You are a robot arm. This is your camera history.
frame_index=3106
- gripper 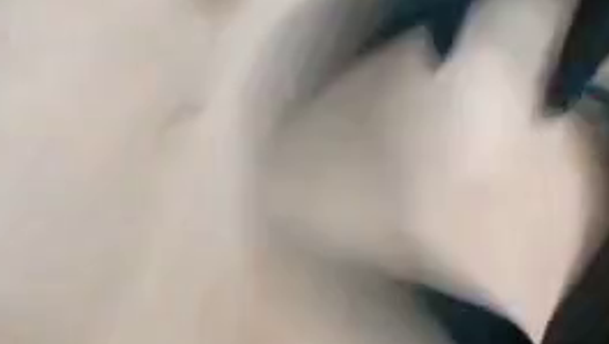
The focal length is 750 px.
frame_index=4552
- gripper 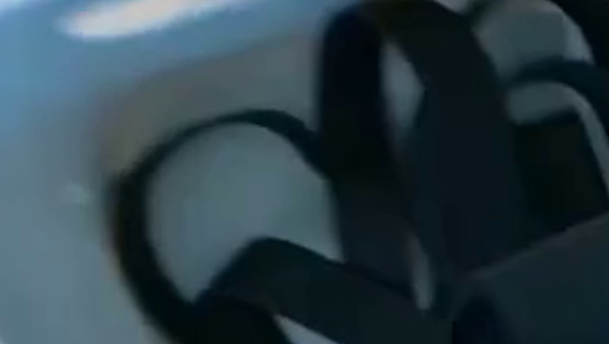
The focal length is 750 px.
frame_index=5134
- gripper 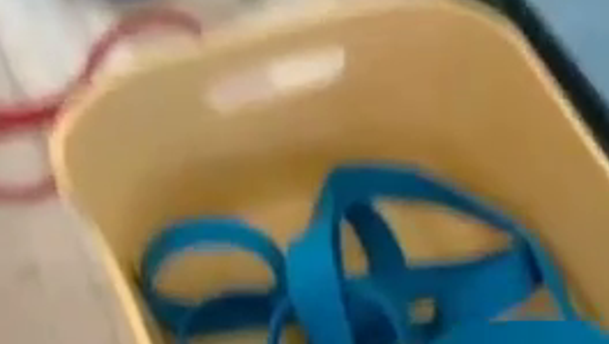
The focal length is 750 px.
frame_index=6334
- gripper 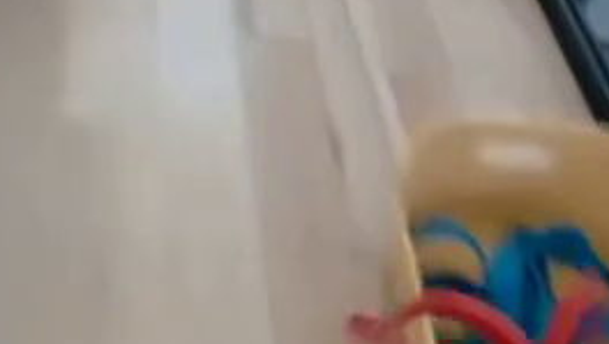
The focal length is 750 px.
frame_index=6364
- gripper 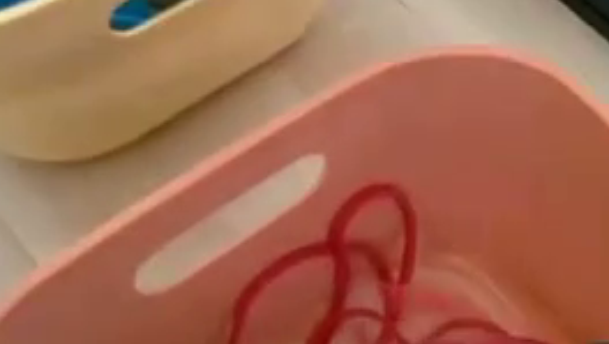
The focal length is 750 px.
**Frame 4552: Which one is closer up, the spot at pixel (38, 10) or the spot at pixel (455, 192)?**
spot at pixel (38, 10)

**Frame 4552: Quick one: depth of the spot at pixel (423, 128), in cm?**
15.7

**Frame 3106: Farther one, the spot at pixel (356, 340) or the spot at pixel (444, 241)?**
spot at pixel (444, 241)

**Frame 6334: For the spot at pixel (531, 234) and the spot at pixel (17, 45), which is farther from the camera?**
spot at pixel (17, 45)

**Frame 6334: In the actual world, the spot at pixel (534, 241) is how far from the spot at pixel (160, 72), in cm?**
23.4

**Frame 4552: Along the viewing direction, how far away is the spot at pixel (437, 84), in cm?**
15.7

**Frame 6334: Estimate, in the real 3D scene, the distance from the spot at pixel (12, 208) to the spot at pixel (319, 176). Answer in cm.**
15.1

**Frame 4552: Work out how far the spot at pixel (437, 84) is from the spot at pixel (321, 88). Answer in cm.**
2.8

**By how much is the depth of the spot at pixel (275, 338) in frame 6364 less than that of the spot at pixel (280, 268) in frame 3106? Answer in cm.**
13.3

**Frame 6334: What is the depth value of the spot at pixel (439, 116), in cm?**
47.9

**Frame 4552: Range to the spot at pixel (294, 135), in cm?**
17.7

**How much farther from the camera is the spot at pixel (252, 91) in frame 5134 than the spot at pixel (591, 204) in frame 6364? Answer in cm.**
8.5

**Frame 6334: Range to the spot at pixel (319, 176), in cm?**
42.6

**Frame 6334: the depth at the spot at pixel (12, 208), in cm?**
38.1

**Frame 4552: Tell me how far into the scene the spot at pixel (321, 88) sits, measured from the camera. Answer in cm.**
17.2

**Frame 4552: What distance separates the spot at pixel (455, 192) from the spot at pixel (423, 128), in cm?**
1.5

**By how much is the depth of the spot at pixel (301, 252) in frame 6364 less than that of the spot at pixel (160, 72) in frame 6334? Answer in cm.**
27.0

